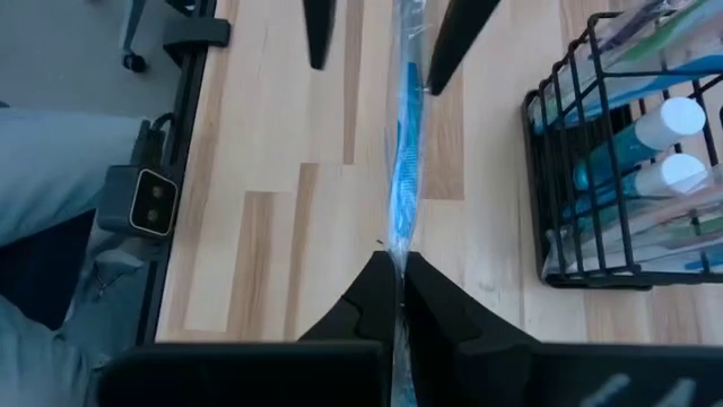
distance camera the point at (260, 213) 0.295 m.
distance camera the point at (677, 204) 0.178 m.
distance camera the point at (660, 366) 0.034 m.
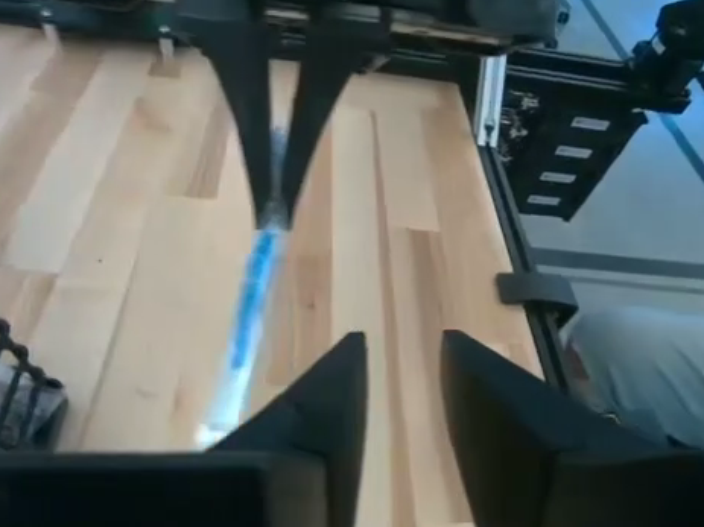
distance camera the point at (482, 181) 0.443 m.
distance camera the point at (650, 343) 0.632 m.
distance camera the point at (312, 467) 0.047 m.
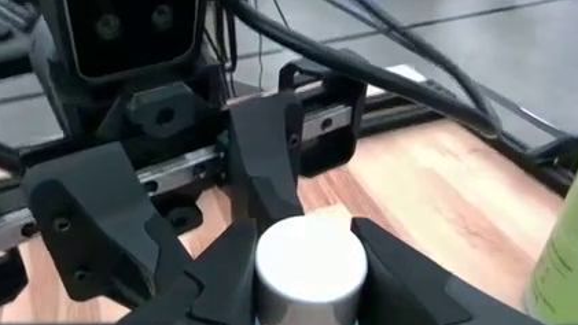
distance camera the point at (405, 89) 0.204 m.
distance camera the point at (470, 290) 0.070 m.
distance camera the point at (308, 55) 0.191 m.
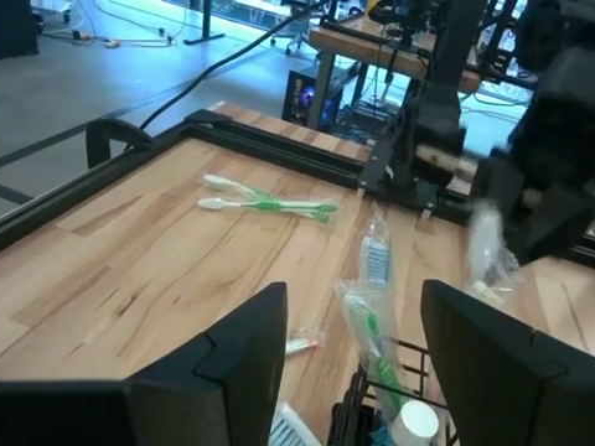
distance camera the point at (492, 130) 3.294 m.
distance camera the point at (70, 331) 0.354 m.
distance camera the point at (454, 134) 0.270 m.
